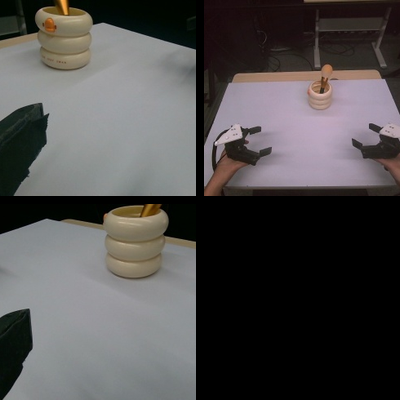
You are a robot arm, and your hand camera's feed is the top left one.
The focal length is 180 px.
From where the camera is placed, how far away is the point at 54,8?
35.1 cm

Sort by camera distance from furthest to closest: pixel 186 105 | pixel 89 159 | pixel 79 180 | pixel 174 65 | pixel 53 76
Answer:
pixel 174 65
pixel 53 76
pixel 186 105
pixel 89 159
pixel 79 180

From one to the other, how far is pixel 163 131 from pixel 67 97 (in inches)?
6.07

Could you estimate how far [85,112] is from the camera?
25.9 centimetres

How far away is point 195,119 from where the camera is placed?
0.857 feet

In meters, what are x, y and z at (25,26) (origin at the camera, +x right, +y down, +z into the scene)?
(-0.679, -0.677, 1.737)

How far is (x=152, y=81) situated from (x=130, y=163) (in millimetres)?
201

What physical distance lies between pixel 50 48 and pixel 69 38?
0.128 feet

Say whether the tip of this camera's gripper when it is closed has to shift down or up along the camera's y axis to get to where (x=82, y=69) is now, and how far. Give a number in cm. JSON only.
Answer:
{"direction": "up", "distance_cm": 6.3}

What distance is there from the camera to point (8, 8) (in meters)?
1.598

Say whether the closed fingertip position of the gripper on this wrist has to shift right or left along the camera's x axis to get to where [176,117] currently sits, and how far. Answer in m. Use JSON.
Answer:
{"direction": "right", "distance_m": 0.100}

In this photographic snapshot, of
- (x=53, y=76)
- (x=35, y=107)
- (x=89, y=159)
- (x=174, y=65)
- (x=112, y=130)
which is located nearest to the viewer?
(x=35, y=107)

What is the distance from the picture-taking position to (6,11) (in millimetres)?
1604

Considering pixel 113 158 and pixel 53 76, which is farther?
pixel 53 76

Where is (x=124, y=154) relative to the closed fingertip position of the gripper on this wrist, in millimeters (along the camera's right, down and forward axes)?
(9, 60, 93)

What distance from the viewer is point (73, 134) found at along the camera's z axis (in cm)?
22.5

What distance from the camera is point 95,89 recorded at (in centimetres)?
30.9

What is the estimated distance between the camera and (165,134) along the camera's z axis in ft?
0.766

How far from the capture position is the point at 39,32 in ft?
1.088

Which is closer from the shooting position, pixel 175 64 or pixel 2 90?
pixel 2 90

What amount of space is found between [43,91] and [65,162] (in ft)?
0.459

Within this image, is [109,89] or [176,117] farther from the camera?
[109,89]

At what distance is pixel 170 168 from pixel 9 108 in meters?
0.224

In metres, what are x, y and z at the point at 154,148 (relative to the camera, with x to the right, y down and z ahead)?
(0.070, 0.062, 0.213)

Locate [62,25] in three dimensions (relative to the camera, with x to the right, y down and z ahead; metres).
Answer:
(-0.058, -0.120, 0.300)

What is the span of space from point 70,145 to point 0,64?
0.805ft

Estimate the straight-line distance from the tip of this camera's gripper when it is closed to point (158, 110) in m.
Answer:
0.179
